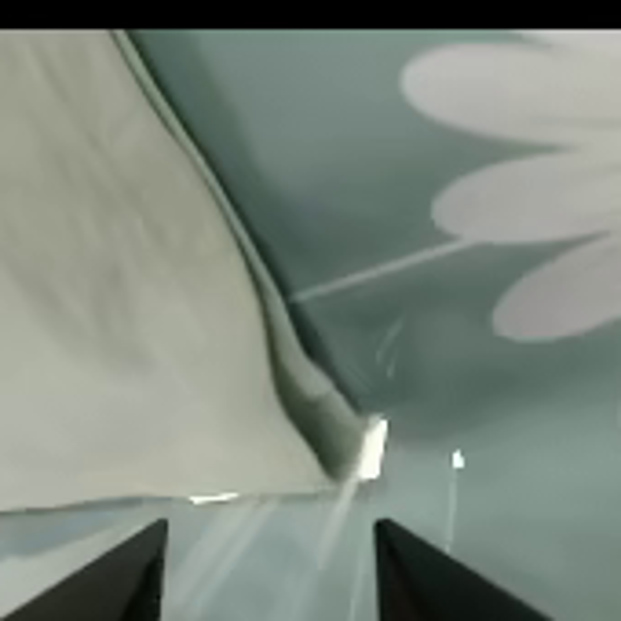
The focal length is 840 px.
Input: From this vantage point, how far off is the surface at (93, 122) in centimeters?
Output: approximately 17.1 cm
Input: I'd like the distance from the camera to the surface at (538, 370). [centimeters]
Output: approximately 16.2 cm
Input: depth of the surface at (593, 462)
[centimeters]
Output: approximately 16.8 cm
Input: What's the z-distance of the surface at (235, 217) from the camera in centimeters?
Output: approximately 17.2 cm
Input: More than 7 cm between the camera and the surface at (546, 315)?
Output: yep
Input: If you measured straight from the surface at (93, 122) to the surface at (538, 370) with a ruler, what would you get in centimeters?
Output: approximately 10.1 cm
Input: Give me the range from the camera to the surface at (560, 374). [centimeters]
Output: approximately 16.0 cm
